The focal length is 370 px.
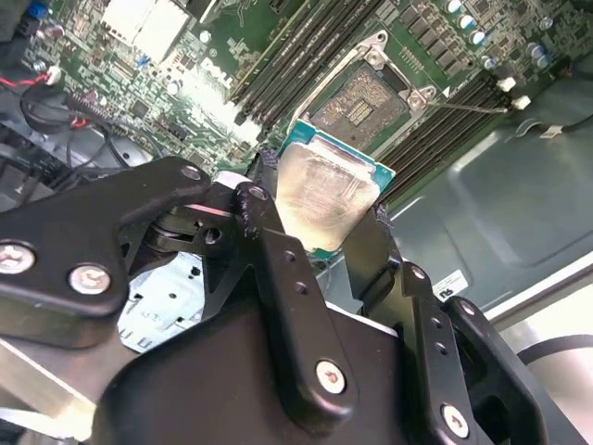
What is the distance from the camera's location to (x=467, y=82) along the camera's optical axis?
0.893 ft

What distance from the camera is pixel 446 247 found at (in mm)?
265

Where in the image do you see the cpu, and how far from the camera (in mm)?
[323,190], 145 mm

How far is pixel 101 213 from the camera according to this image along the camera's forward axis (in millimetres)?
74

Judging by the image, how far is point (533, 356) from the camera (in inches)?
13.06

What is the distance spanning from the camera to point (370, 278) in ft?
0.42

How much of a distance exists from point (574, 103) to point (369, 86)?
0.455ft

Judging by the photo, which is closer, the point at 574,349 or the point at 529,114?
the point at 529,114

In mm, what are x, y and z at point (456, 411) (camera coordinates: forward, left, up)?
(69, -30, -36)

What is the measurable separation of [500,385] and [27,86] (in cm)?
34.1

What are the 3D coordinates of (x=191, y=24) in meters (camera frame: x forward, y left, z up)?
(0.255, 0.072, 0.137)

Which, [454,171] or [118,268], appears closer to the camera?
[118,268]

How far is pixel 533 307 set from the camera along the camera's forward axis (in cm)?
19.5

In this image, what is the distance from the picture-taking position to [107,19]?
247mm

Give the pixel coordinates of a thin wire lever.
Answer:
(464, 107)

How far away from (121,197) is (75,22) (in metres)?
0.25

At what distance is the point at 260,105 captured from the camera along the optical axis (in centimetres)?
28.2

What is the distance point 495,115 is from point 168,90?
0.25 meters

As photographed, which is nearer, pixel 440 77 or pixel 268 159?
pixel 268 159
